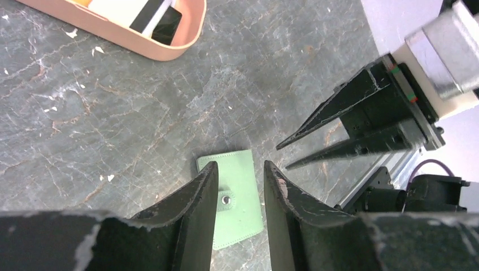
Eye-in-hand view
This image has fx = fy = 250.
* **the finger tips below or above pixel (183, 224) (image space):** above
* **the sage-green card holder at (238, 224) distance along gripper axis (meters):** 0.021
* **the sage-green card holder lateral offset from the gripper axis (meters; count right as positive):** -0.003
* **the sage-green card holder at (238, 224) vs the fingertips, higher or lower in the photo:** lower
